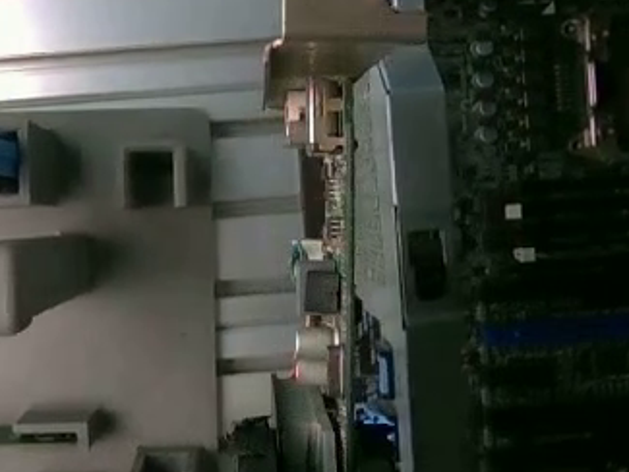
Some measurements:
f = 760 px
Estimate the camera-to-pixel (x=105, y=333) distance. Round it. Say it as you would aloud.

thirty-seven centimetres

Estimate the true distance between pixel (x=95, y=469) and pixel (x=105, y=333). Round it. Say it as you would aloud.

seven centimetres

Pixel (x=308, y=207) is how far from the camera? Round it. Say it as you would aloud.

thirty-seven centimetres

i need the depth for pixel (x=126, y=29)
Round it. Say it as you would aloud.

thirty-seven centimetres

